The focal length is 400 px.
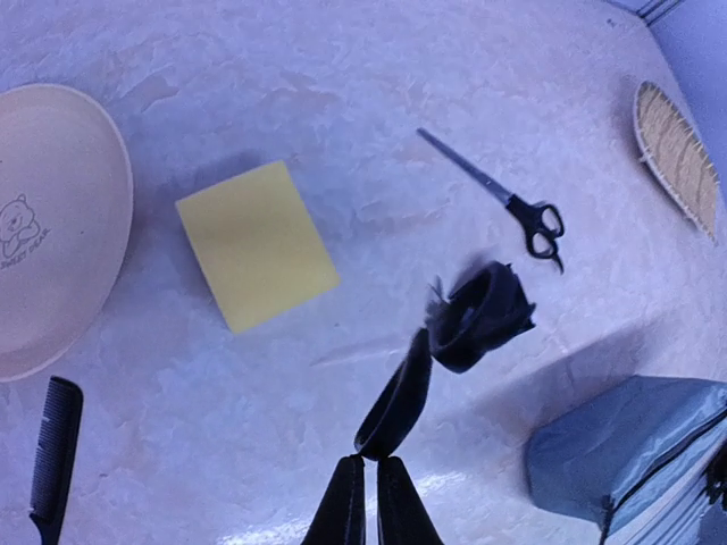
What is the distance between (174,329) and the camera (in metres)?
0.226

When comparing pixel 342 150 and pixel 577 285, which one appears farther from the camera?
pixel 577 285

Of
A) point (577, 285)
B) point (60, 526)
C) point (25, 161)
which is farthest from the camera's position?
point (577, 285)

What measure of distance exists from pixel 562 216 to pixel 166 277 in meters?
0.325

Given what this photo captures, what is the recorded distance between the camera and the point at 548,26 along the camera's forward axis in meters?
0.392

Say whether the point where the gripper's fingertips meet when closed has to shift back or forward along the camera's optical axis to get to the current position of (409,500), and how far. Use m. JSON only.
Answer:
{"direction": "back", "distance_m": 0.024}

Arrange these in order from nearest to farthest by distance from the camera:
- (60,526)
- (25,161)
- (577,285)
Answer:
1. (60,526)
2. (25,161)
3. (577,285)

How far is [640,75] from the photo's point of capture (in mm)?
446

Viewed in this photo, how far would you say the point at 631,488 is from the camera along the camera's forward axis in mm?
192

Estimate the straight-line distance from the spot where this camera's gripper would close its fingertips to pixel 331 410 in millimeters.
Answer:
157

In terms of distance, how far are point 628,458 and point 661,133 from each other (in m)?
0.438

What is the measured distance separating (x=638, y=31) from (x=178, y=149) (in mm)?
728

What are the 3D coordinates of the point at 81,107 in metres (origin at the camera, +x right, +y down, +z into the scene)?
(-0.191, -0.112, 0.207)

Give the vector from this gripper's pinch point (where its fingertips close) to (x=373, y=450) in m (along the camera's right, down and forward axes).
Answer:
(0.001, -0.005, 0.004)

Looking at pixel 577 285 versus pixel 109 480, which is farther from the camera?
pixel 577 285

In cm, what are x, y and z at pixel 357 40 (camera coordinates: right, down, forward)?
(-0.6, -19.8, 30.2)

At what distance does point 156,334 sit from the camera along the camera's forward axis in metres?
0.222

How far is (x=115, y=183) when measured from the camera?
0.709 feet

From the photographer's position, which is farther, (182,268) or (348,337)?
(348,337)

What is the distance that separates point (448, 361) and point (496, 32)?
0.339m

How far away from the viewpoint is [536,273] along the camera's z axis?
31.1 cm

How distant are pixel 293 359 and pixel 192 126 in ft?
0.570

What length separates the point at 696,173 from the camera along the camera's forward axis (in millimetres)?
413

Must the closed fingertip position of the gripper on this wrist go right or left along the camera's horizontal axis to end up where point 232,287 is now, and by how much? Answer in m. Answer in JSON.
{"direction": "left", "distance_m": 0.074}

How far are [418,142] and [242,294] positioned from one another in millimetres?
179

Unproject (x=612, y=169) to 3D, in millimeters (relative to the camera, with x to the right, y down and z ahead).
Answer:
(271, -113, 371)

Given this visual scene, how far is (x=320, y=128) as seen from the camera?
27.8cm
